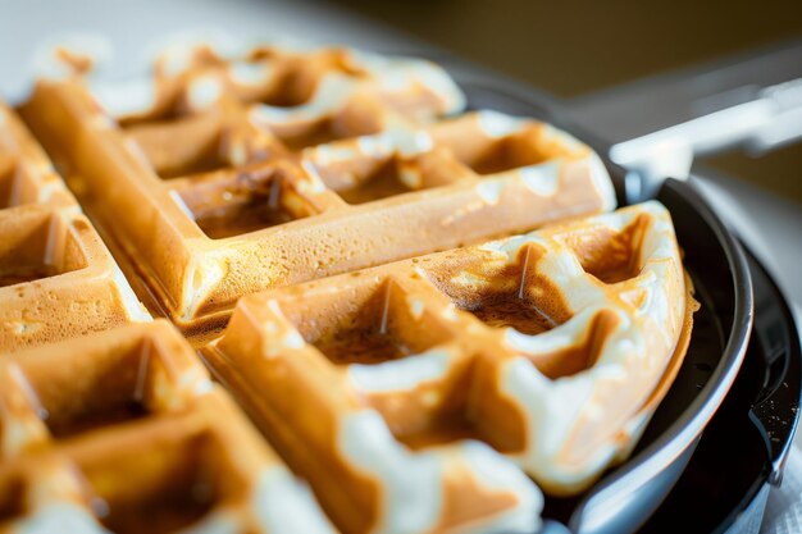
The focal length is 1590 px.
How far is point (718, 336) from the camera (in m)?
0.252
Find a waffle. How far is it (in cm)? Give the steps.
Position in the image: (295, 170)
Endpoints: (59, 165), (602, 170)
Size in pixels = √((602 - 59)² + (170 - 165)²) = 543 px
Real size ≈ 9.5 cm
Distance = focal length · real size / size in pixels = 1590 · 9.5 / 543 = 27.8 cm
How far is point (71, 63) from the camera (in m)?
0.324
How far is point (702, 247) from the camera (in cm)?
26.9
